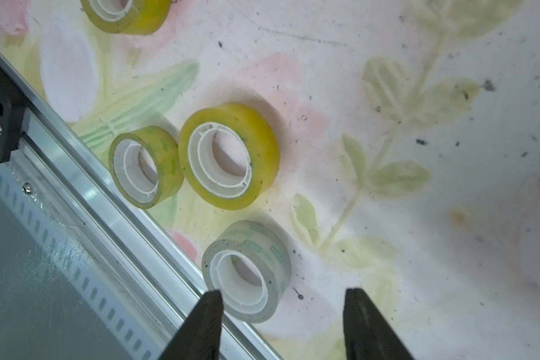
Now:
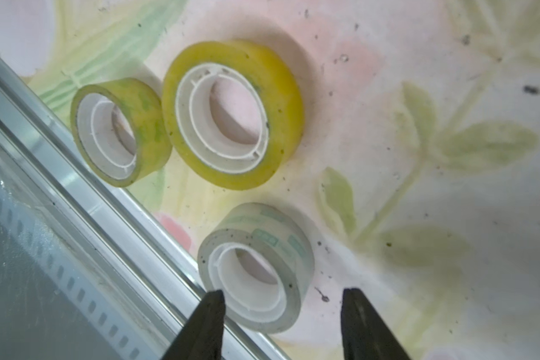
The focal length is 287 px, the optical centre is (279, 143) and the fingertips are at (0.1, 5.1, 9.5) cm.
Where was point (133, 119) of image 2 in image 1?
[156, 158]
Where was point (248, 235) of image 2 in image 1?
[239, 244]
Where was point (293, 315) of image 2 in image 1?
[273, 307]
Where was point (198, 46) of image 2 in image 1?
[205, 110]
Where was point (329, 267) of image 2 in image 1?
[302, 270]
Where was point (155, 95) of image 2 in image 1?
[172, 139]
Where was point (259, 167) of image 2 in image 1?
[246, 193]
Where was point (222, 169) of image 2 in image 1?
[221, 194]
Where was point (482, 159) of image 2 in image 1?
[397, 188]
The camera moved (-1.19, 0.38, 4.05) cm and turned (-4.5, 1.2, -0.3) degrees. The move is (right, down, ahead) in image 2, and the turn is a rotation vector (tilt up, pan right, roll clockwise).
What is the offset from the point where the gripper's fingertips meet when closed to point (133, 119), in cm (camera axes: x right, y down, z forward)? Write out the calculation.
Same point in image 1: (156, 158)
Lens distortion: small
With the camera's turn undone = (156, 158) rotated by (4.5, -1.2, 0.3) degrees = (149, 135)
Disparity in x = 149 − 133 = 16 px
Pixels from centre = 149 − 279 = -130 px
Depth = (focal length × move right − pixels from centre × move ahead) ÷ disparity = (287 × (-1.19) − (-130) × 4.05) ÷ 16 = (-341.53 − (-526.5)) ÷ 16 = 184.97 ÷ 16 = 11.6 cm
Right of the camera = (x − centre x) × depth ÷ focal length = (133 − 279) × 11.6 ÷ 287 = -5.9 cm
Down from the camera = (y − centre y) × depth ÷ focal length = (119 − 143) × 11.6 ÷ 287 = -1.0 cm
From the fingertips = (right, down, depth) − fingertips = (-5.9, -1.0, 11.6) − (0.1, 5.1, 9.5) = (-6.0, -6.1, 2.1) cm
Between the fingers? no
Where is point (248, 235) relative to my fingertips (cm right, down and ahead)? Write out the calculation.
Same point in image 1: (239, 244)
Lens distortion: small, but non-square pixels can throw off triangulation
Estimated depth ≈ 10.6 cm
Right of the camera ≈ -1.1 cm
Down from the camera ≈ 3.2 cm
From the fingertips = (right, down, depth) − fingertips = (-1.1, 3.2, 10.6) − (0.1, 5.1, 9.5) = (-1.2, -1.9, 1.1) cm
Between the fingers? no
